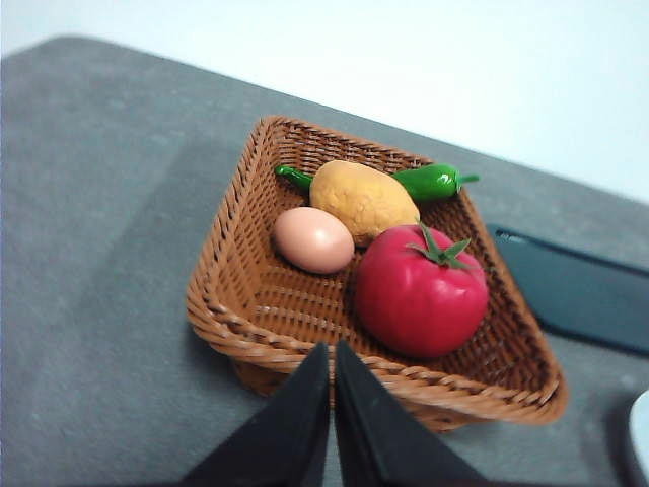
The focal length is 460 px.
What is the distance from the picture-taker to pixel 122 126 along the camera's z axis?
0.45m

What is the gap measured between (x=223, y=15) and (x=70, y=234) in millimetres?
458

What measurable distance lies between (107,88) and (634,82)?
760 millimetres

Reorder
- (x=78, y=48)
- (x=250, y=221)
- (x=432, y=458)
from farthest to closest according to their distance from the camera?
(x=78, y=48)
(x=250, y=221)
(x=432, y=458)

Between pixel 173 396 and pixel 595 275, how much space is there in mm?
469

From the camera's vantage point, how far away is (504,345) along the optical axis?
0.904 ft

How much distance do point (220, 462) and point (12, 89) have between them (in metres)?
0.49

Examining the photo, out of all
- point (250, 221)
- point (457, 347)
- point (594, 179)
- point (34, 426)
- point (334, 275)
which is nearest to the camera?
point (34, 426)

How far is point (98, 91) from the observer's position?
1.613 ft

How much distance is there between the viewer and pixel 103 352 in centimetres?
23.9

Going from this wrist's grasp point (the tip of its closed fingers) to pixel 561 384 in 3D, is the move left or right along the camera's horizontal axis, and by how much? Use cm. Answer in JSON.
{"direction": "right", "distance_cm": 11.7}

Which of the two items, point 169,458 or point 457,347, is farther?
point 457,347

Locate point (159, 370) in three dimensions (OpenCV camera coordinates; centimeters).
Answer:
(-9.0, 6.6, 24.0)

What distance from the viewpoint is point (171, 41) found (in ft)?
2.14

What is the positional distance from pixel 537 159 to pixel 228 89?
20.75 inches

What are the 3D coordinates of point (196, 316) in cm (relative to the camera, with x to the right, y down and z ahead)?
(-5.9, 3.1, 19.9)

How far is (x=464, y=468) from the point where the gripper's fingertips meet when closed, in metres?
0.06

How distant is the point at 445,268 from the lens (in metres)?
0.26

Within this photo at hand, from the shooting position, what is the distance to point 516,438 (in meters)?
0.28

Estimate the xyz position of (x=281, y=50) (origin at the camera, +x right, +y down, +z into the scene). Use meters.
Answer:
(-0.074, -0.281, 0.669)

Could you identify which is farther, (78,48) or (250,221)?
(78,48)

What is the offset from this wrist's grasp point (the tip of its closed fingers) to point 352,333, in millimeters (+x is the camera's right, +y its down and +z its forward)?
(12, 28, 173)

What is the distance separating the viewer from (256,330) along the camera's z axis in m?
0.20

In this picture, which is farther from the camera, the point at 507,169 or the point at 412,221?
the point at 507,169

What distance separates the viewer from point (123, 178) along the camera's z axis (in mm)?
373

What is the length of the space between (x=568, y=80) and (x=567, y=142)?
108 millimetres

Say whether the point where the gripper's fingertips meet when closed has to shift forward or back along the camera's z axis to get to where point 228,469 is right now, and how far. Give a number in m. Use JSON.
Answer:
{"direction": "back", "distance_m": 0.053}
